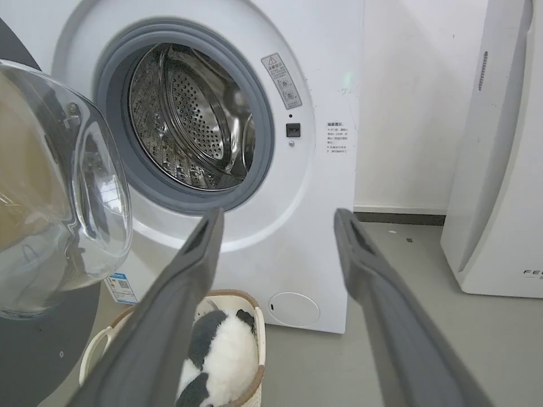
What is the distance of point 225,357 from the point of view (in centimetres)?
49.1

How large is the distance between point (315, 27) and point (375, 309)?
0.377 metres

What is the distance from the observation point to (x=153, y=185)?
576 millimetres

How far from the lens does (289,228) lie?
1.672 ft

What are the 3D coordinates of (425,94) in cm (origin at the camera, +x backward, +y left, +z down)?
(-78.9, -44.7, -31.8)

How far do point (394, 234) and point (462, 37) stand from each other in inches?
24.16

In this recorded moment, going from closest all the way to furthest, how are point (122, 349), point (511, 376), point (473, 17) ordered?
point (122, 349) < point (511, 376) < point (473, 17)

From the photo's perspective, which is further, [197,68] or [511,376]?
[197,68]

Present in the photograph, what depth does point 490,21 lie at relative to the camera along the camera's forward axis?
1.758ft

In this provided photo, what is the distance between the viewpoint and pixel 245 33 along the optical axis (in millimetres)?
388

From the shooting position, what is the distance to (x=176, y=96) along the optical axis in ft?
2.759

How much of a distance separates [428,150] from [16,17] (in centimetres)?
102.4

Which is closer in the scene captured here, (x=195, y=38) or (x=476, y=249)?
(x=195, y=38)

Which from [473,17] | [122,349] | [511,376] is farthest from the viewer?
[473,17]

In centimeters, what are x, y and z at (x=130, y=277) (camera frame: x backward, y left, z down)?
(-68.4, 34.8, 18.3)

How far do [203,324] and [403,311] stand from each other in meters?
0.538

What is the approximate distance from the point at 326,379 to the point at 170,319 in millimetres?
613

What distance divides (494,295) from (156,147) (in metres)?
0.988

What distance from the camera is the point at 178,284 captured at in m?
0.076

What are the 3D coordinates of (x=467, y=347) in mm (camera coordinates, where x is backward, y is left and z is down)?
(-586, -426, 315)

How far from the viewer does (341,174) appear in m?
0.437

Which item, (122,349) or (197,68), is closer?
(122,349)

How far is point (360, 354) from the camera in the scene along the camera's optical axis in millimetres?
601
